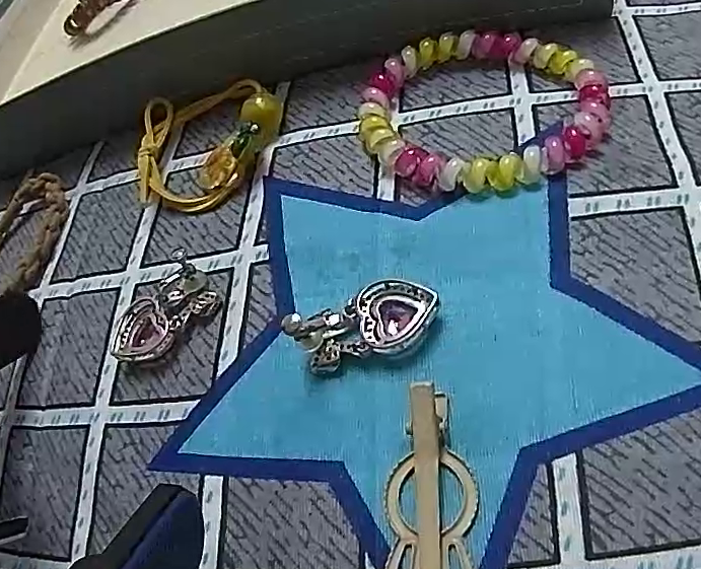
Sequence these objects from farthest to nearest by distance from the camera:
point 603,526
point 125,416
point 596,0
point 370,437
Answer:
point 596,0
point 125,416
point 370,437
point 603,526

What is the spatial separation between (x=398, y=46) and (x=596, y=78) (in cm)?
6.7

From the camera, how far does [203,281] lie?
0.537ft

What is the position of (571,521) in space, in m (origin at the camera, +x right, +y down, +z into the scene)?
(0.042, 0.046, 0.109)

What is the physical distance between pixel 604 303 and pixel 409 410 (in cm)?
5.0

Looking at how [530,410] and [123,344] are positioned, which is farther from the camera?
[123,344]

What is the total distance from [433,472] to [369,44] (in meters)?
0.138

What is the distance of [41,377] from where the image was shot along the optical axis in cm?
17.2

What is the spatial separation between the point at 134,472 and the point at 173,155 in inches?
4.25

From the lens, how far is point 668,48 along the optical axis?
0.554 ft

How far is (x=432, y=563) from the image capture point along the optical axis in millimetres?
112

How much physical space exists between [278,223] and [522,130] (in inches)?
2.86

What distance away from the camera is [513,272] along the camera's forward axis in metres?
0.143

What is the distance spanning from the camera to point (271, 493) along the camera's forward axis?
13.2cm

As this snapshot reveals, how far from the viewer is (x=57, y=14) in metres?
0.326

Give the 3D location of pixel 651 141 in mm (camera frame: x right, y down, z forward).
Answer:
(80, -40, 152)

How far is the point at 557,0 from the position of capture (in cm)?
17.7

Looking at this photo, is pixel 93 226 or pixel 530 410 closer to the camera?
pixel 530 410

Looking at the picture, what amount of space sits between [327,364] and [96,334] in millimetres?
77

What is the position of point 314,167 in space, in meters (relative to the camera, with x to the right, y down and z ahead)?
(-0.011, -0.034, 0.181)

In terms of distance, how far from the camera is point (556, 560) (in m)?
0.107

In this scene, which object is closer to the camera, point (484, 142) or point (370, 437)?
point (370, 437)

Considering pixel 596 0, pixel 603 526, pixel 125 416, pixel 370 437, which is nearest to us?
pixel 603 526
